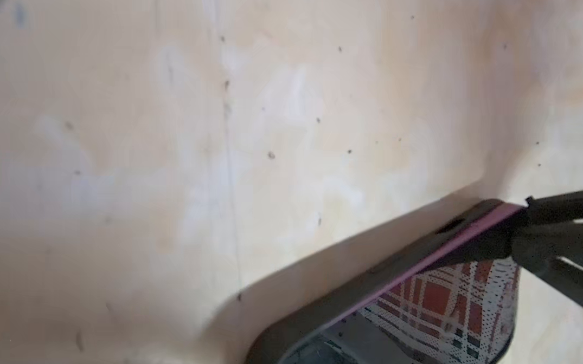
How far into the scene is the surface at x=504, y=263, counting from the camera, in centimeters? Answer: ~16.2 cm
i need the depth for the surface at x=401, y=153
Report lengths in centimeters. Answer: ~12.5 cm
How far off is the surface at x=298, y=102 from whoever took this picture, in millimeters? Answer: ~97 mm
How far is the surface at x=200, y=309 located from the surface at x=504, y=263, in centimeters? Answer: ~14.0 cm
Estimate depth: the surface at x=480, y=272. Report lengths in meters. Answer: ~0.150 m
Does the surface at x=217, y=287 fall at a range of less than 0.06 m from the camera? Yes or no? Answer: no
